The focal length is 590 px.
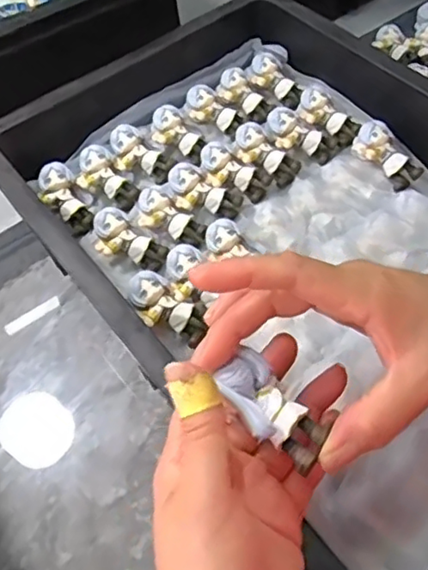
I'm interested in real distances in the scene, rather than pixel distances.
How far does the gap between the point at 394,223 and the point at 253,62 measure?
21.5 centimetres

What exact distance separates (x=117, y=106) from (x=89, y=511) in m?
0.323

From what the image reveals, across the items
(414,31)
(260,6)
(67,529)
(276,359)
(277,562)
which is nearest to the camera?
(277,562)

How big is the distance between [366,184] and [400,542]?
10.25 inches

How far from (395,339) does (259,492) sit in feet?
0.297

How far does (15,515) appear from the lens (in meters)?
0.396

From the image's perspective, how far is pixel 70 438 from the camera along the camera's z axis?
419 mm

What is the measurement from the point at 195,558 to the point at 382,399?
3.86 inches

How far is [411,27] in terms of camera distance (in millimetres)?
587

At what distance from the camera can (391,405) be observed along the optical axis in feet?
0.842

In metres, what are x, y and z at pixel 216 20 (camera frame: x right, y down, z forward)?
(0.002, -0.248, 0.528)

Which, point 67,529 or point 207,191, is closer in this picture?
point 67,529

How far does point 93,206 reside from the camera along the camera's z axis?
49.1cm

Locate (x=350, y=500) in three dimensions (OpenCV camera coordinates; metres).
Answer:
(0.078, 0.121, 0.351)

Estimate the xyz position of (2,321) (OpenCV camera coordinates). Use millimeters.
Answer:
(-164, 26, 475)

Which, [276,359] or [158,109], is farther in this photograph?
[158,109]

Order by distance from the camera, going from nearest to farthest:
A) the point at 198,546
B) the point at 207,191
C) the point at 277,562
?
1. the point at 198,546
2. the point at 277,562
3. the point at 207,191

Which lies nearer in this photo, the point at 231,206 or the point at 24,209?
the point at 24,209

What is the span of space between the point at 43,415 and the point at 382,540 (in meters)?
0.235

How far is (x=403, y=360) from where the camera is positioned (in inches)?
10.19

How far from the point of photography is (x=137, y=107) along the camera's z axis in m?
0.522

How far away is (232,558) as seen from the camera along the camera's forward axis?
22.5cm

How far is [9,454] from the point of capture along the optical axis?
41.7 centimetres
